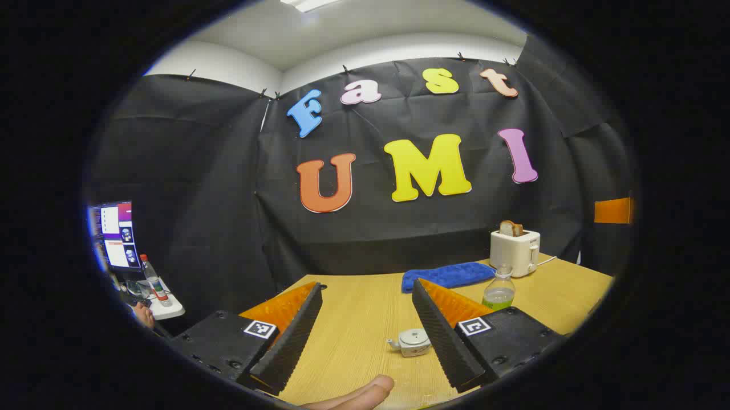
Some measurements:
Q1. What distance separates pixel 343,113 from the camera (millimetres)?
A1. 807 mm

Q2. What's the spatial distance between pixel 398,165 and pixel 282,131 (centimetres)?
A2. 69.2 cm

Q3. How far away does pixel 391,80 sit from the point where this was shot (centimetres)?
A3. 74.0 cm

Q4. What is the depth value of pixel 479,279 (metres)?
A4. 0.451 m

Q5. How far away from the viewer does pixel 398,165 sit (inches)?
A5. 27.7 in

